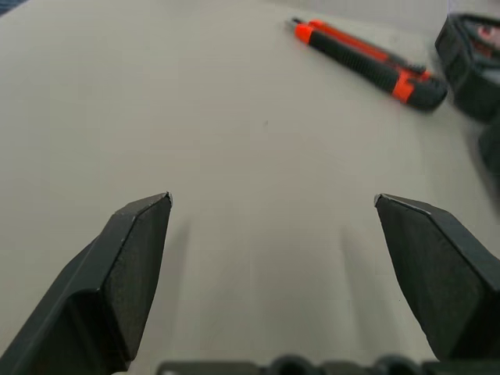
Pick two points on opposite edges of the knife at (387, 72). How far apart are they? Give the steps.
Actual size ≈ 13.8 cm
Edge pixels: (293, 30), (443, 98)
Size in the image = sqrt((443 - 293)^2 + (98 - 30)^2) = 165 px
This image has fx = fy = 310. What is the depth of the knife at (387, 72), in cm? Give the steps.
Distance = focal length * actual size / size in the image = 310 * 13.8 / 165 = 25.9 cm
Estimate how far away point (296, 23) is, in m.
0.313
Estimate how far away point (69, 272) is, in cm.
6.1
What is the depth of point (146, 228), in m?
0.079
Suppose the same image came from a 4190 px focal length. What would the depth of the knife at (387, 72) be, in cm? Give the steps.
Distance = focal length * actual size / size in the image = 4190 * 13.8 / 165 = 350.4 cm
